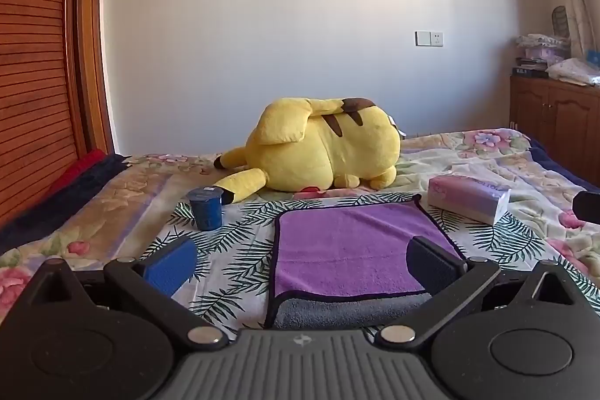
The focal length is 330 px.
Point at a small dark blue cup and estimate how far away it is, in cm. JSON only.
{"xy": [206, 208], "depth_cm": 53.6}
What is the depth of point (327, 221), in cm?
56.4
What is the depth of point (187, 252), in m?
0.117
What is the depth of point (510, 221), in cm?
50.5
